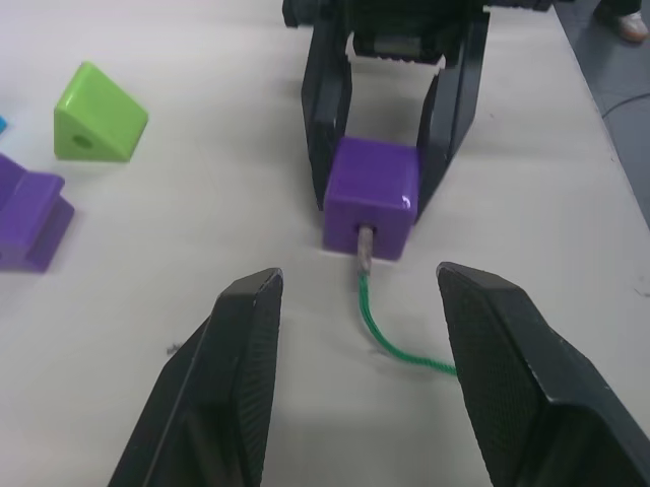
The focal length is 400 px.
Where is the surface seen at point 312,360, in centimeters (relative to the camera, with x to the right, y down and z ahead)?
(-0.3, 3.4, 11.7)

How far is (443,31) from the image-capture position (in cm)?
14.4

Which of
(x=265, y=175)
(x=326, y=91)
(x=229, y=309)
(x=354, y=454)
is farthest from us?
(x=265, y=175)

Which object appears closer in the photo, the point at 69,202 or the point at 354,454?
the point at 354,454

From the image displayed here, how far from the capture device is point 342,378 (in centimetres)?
11.4

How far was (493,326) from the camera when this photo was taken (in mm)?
69

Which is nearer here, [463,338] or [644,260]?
[463,338]

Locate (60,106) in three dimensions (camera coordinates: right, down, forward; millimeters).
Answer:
(-96, -50, 145)

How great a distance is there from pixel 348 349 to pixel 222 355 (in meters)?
0.061

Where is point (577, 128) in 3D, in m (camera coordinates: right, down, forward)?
(0.113, -0.051, 0.177)

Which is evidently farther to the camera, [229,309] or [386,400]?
[386,400]

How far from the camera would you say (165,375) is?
65 millimetres

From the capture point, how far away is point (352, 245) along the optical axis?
0.134m

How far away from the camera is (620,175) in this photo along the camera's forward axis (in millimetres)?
161

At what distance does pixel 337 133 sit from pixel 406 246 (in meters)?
0.045

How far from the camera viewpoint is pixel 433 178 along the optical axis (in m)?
0.130

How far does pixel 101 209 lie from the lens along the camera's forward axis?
15.2 centimetres

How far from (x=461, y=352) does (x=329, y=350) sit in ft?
0.147

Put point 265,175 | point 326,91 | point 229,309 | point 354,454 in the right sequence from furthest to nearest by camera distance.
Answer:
point 265,175, point 326,91, point 354,454, point 229,309

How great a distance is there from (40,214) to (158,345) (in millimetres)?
57

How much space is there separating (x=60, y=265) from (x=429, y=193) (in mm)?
128

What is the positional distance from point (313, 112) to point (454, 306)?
7.9cm

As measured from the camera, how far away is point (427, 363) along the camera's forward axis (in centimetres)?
11.4
